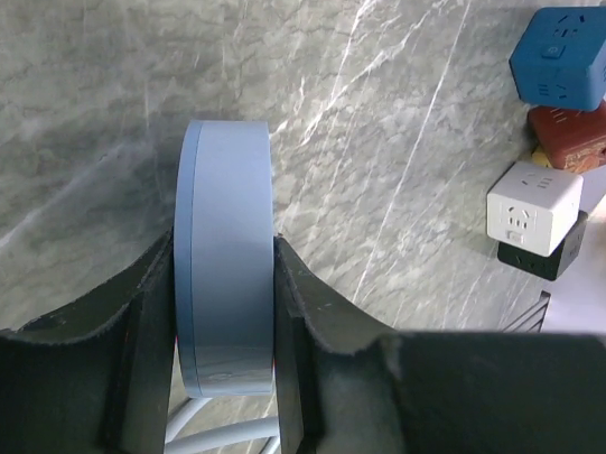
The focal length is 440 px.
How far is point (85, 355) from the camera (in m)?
0.061
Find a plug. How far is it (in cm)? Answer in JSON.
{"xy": [532, 203], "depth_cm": 39.1}
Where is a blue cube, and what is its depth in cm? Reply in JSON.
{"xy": [557, 63], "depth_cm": 34.2}
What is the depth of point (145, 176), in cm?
19.2
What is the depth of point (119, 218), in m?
0.190
